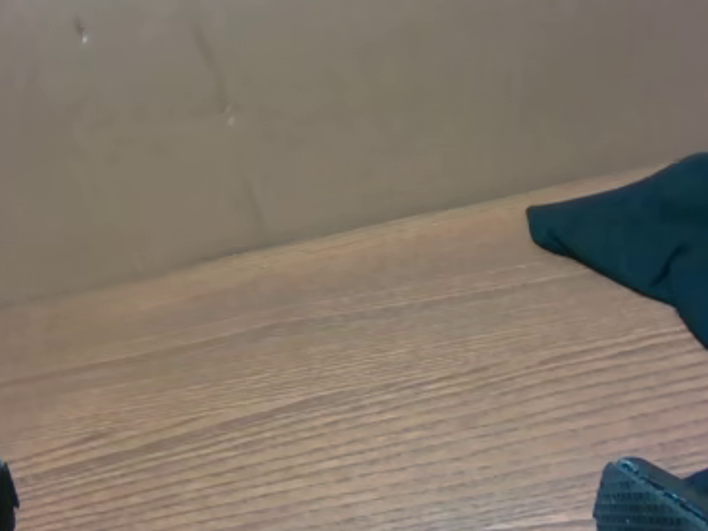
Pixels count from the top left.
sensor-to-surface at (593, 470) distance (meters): 0.316
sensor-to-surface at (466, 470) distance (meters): 0.331
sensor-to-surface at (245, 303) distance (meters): 0.550
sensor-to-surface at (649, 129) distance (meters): 0.614
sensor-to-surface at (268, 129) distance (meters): 0.591
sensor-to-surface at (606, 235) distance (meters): 0.492
